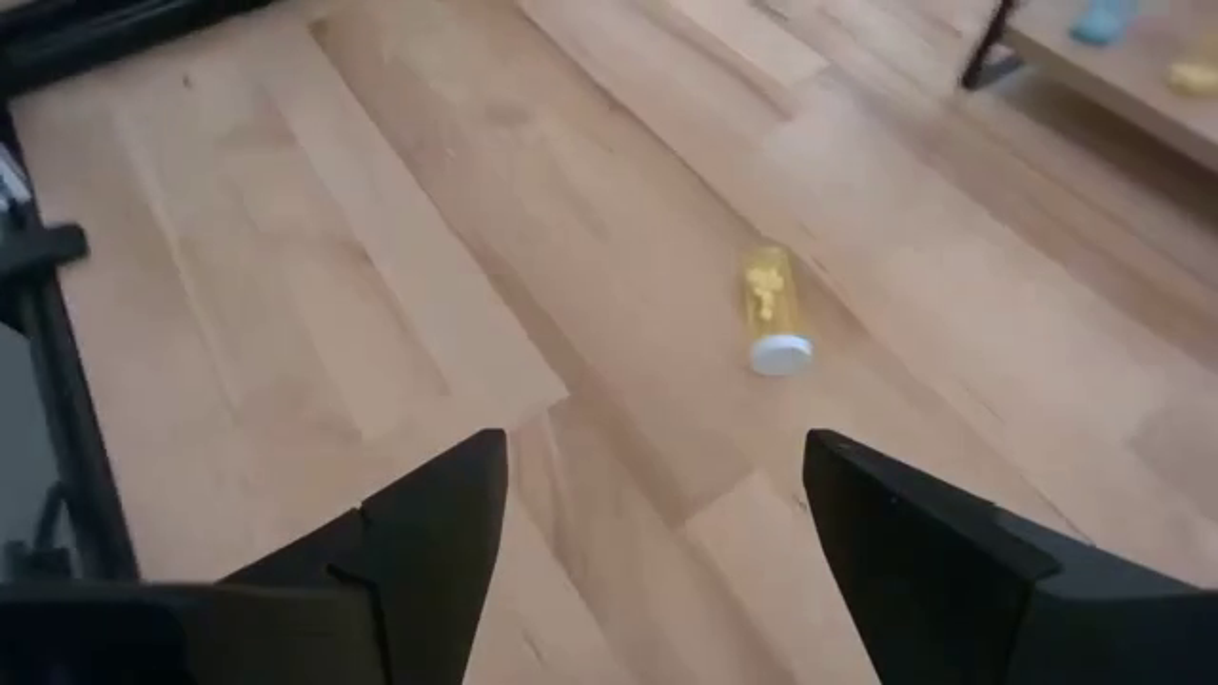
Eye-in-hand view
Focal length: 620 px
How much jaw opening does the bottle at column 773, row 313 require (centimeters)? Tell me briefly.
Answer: The real-world width of the bottle at column 773, row 313 is close to 2.7 centimeters.
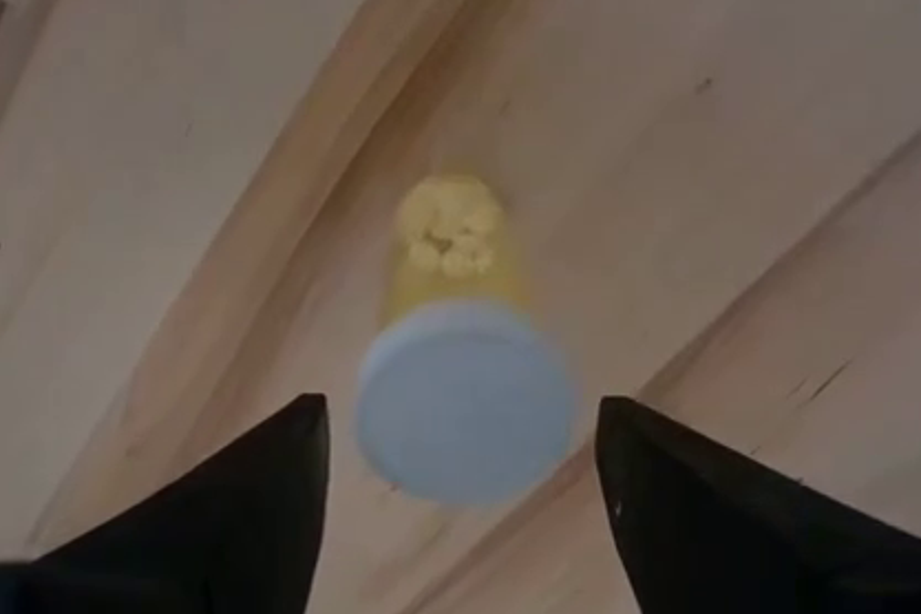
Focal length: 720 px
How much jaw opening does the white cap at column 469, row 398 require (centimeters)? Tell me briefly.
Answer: The real-world width of the white cap at column 469, row 398 is close to 2.4 centimeters.
